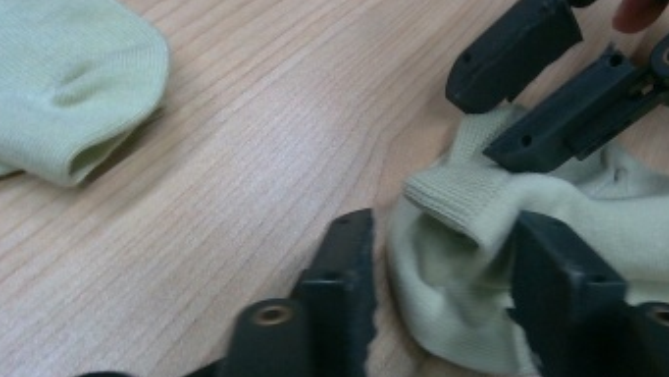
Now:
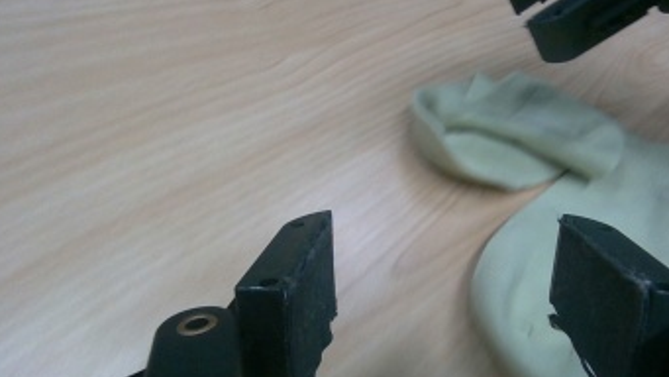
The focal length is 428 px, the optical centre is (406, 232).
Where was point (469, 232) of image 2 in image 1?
hidden
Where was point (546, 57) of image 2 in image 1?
moved
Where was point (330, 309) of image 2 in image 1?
on the gripper
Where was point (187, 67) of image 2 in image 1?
out of view
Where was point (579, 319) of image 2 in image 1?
on the gripper
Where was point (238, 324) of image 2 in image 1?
on the gripper
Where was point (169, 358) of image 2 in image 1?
on the gripper
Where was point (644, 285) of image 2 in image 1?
on the gripper
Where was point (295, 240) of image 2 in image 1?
on the gripper
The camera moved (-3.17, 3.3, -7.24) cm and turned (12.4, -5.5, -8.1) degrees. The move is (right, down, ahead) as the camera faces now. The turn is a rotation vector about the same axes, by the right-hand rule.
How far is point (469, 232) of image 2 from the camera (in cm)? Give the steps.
Match in image 1: hidden, so can't triangulate
Depth by eye ≈ 18.0 cm
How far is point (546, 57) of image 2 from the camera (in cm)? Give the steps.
Match in image 1: it moved, so can't triangulate
Depth by eye ≈ 17.2 cm
